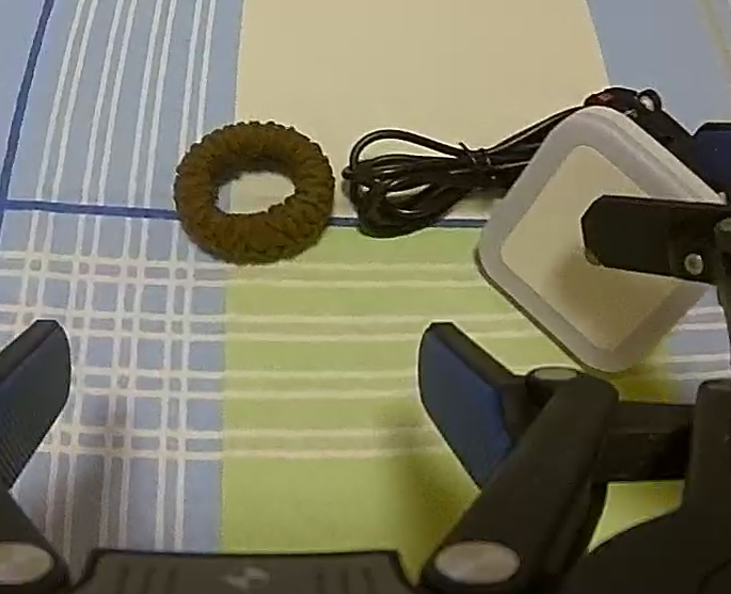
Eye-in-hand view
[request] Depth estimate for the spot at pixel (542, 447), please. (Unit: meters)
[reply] The camera is 0.089 meters from the spot at pixel (542, 447).
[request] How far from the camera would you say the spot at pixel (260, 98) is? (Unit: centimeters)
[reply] It's roughly 26.3 centimeters from the lens.
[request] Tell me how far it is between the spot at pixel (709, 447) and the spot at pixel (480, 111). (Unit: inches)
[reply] 8.4 inches
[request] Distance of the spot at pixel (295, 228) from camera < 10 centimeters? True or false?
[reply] false
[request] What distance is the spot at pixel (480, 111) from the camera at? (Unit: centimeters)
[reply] 28.1 centimeters.
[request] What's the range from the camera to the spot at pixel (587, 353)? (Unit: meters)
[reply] Roughly 0.241 meters from the viewpoint.
